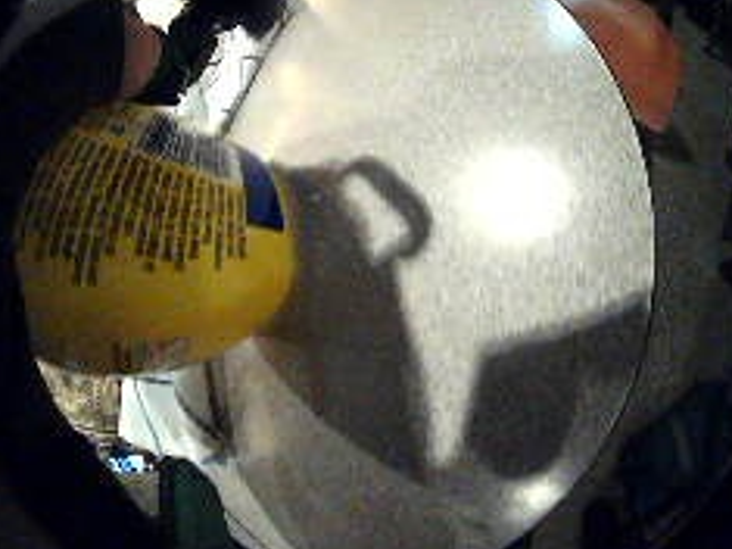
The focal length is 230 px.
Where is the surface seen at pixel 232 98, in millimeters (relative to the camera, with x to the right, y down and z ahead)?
(-114, -136, 141)

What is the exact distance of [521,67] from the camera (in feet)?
0.10

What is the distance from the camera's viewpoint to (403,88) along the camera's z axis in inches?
2.01

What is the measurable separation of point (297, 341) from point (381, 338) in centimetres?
3.0

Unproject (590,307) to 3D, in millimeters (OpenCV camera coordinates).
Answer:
(34, 7, 27)

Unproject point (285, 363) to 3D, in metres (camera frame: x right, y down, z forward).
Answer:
(-0.025, 0.029, 0.072)

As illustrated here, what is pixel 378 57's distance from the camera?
58 mm

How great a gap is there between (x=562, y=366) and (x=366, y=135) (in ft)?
0.23

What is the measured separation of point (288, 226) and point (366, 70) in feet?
0.20

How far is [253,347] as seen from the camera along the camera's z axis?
8.5 centimetres

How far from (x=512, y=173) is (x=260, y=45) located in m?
0.25

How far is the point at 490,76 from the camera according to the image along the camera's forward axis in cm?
3.6

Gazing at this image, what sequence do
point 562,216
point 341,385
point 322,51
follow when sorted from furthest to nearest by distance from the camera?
1. point 322,51
2. point 341,385
3. point 562,216

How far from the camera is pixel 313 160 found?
72 millimetres

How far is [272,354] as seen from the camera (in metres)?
0.08

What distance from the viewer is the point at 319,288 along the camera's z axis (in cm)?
6.5

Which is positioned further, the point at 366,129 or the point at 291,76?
the point at 291,76

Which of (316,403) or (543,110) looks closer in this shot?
(543,110)

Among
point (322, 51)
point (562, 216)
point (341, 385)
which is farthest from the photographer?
point (322, 51)

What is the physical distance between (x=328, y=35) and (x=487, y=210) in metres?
0.13

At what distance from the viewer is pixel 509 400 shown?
0.03 m

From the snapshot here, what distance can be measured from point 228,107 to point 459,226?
0.671 ft
